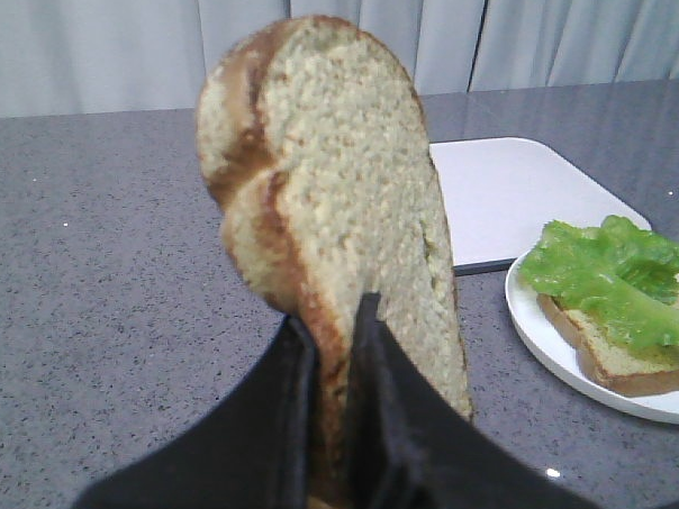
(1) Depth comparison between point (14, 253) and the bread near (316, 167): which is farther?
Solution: The farther one is point (14, 253).
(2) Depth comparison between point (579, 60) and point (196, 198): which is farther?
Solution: The farther one is point (579, 60).
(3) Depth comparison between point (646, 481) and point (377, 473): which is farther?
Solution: The farther one is point (646, 481).
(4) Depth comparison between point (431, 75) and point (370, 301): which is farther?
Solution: The farther one is point (431, 75).
